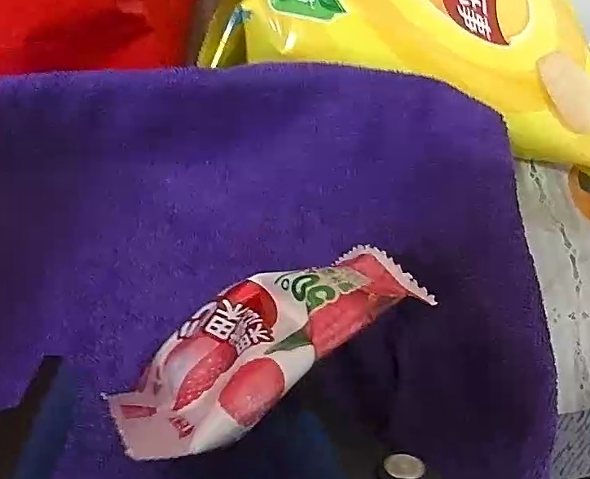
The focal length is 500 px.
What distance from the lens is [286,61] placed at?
0.561 feet

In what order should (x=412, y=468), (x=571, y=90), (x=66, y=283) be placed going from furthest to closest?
(x=571, y=90), (x=66, y=283), (x=412, y=468)

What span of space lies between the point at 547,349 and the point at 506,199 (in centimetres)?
4.7

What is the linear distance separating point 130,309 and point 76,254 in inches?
1.12

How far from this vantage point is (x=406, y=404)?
131 mm

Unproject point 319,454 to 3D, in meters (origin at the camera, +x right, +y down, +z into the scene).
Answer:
(0.006, 0.040, 0.088)

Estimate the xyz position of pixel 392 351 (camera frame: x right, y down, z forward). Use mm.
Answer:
(29, 32, 142)

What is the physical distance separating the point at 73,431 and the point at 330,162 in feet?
0.38

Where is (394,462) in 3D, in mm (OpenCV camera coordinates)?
(19, 39, 82)

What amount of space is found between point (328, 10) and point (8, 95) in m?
0.12

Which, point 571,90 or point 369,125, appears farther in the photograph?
point 571,90

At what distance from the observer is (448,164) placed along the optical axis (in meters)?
0.15

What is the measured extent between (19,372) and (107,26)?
0.12 metres

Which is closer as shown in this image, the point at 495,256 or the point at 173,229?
the point at 495,256

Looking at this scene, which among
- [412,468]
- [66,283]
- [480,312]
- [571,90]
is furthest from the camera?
[571,90]

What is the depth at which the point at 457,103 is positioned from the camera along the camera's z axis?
158mm

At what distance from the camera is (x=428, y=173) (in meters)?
0.15

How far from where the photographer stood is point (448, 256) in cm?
13.9

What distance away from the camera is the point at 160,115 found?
0.16 m

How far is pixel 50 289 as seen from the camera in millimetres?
148

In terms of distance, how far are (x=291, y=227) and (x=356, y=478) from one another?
9.5 cm

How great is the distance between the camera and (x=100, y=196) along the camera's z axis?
6.48 inches

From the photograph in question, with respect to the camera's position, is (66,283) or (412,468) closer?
(412,468)
